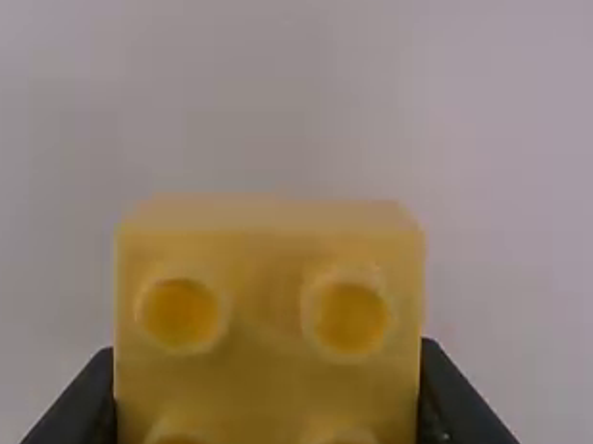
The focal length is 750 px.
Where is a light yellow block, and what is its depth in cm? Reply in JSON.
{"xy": [272, 314], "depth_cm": 7.7}
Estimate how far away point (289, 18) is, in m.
0.142
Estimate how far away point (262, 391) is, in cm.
7.7
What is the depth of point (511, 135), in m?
0.141
